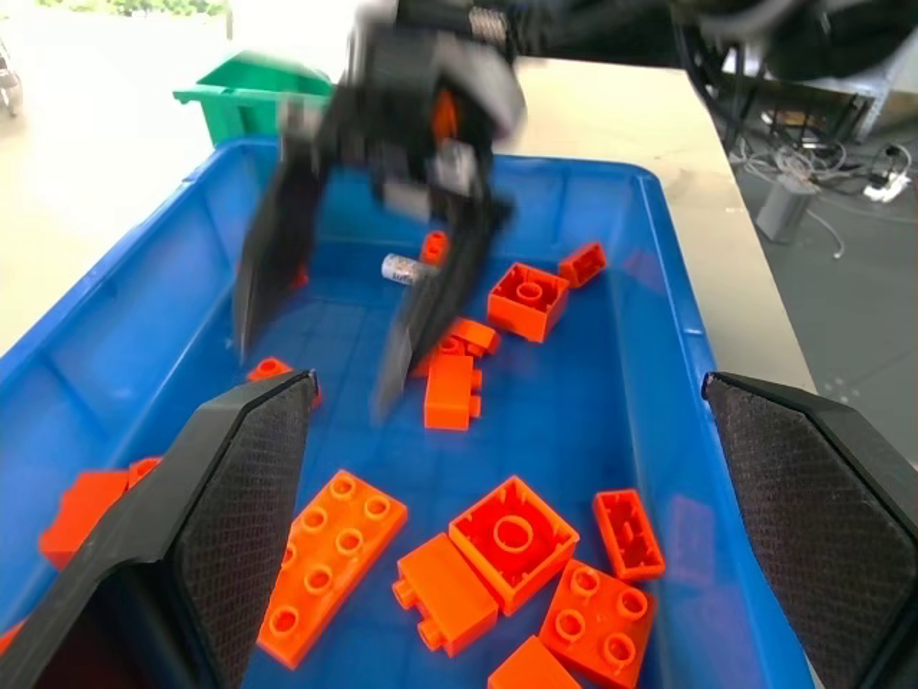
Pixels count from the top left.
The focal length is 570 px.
[request] The orange brick at (438,584) stays put; if you carried the large shallow bright-blue plastic bin at (594,409) there, would you move it right or left across the image?
[reply] Left.
[request] Does the orange brick at (438,584) measure over 0.94 centimetres across? Yes or no?
[reply] Yes.
[request] quick one: in the image, would the orange brick at (438,584) go down or up to get to the large shallow bright-blue plastic bin at (594,409)?
[reply] Up.
